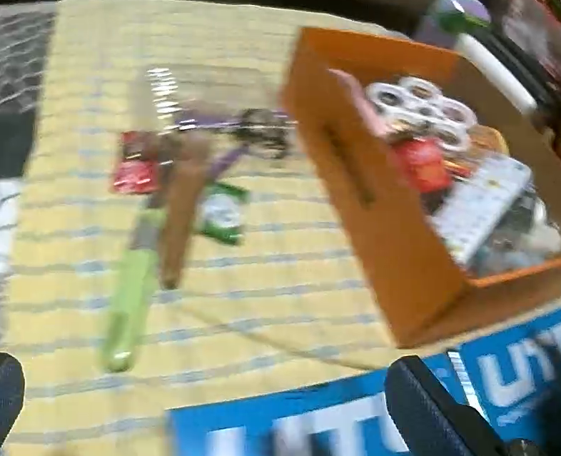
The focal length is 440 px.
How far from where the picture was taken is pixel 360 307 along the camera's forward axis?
0.325 metres

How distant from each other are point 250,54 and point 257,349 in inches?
15.07

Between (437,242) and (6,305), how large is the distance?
0.916 ft

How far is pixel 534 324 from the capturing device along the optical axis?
0.291 m

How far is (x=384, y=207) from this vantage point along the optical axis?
1.029ft

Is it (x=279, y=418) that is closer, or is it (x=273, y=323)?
(x=279, y=418)

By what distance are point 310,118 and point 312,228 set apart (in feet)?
0.368

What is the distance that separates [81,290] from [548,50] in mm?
684

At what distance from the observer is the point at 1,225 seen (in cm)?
27.8

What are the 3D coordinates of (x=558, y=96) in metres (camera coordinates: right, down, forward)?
(0.392, -0.175, 0.501)

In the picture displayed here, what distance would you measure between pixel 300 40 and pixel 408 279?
25.3 centimetres

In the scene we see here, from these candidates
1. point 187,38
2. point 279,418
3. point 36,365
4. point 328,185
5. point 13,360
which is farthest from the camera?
point 187,38

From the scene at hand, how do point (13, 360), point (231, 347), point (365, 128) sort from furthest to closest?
point (365, 128) → point (231, 347) → point (13, 360)

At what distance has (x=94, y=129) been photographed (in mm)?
363

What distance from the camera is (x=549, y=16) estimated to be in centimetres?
52.1

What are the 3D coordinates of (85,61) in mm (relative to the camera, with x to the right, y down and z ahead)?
(-211, -188, 429)

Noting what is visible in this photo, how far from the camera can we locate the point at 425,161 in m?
0.338

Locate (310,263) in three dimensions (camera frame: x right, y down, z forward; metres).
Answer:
(0.023, 0.027, 0.339)

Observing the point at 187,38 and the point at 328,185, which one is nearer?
the point at 328,185

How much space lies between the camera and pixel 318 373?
0.919 feet

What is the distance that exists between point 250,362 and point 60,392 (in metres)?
0.120

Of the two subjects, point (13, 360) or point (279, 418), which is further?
point (279, 418)

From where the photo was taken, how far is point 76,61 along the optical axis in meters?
0.424
